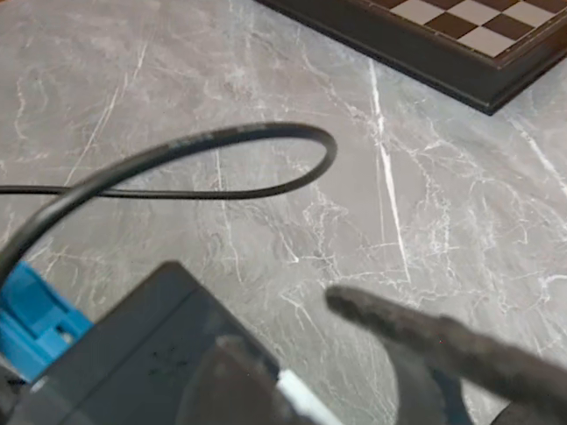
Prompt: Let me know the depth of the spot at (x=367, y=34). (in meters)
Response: 0.54 meters from the camera.

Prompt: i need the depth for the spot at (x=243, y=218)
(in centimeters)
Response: Roughly 39 centimeters from the viewpoint.

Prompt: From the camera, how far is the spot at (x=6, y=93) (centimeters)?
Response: Somewhere near 51 centimeters.

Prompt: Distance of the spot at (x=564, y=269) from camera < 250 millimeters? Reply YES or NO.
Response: NO

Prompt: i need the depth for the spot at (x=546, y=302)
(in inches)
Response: Close to 13 inches.

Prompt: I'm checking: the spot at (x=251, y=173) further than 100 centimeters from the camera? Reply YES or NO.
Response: NO

